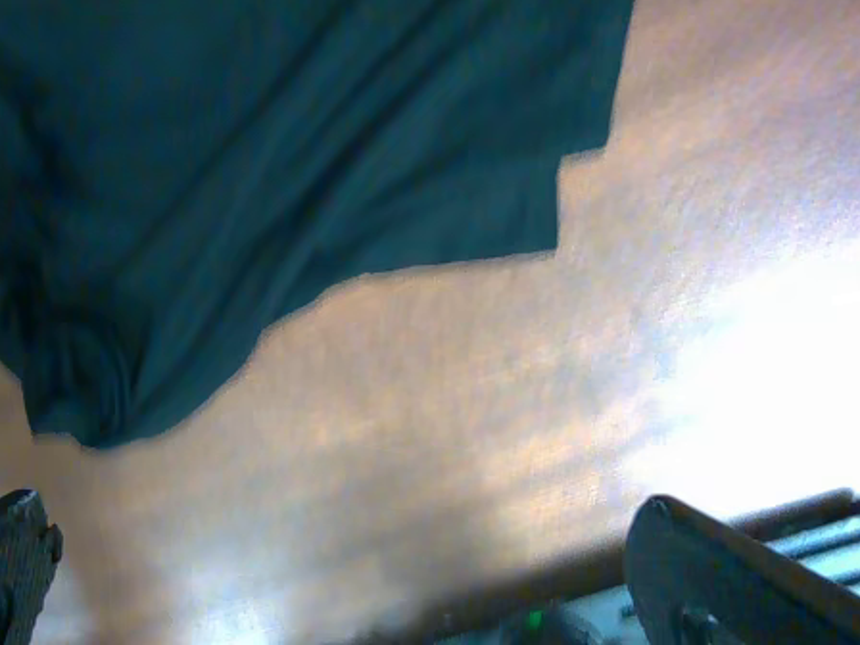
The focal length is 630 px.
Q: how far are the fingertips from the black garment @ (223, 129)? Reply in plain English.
Measured from the fingertips, the black garment @ (223, 129) is 40.5cm away.

